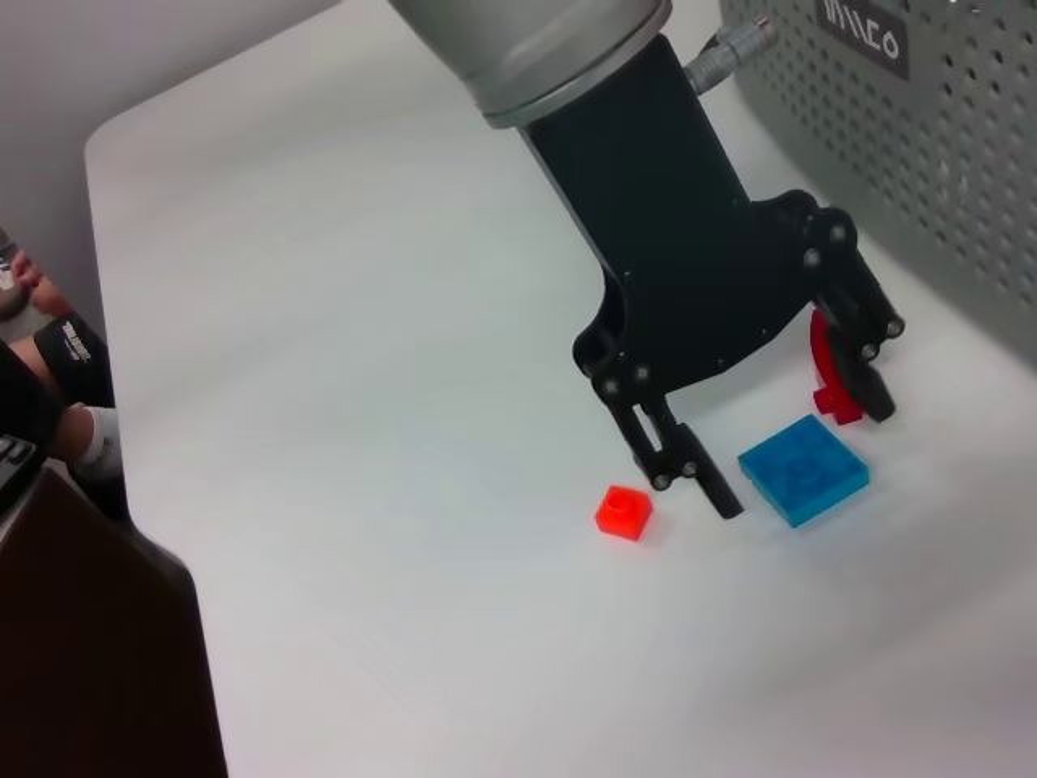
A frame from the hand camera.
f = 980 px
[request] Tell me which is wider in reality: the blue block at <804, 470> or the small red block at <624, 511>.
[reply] the blue block
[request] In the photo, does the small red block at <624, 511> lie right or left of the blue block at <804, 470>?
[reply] left
